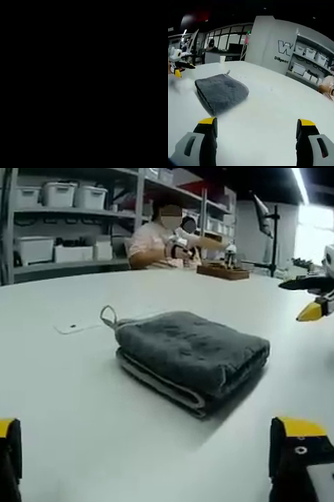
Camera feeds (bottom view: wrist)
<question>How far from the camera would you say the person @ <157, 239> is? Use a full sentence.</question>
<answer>From the viewpoint of this photo, the person @ <157, 239> is 153.2 cm away.</answer>
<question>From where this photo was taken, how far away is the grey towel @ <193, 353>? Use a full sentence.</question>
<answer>The grey towel @ <193, 353> has a depth from the camera of 25.9 cm.</answer>
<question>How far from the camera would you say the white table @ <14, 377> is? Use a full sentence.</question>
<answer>Along the camera's viewing axis, the white table @ <14, 377> is 23.6 cm out.</answer>
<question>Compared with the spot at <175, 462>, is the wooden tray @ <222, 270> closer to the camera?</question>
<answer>no</answer>
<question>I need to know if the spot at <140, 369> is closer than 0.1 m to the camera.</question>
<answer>no</answer>
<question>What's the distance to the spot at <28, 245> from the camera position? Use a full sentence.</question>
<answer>The spot at <28, 245> appears at a camera distance of 174.3 cm.</answer>
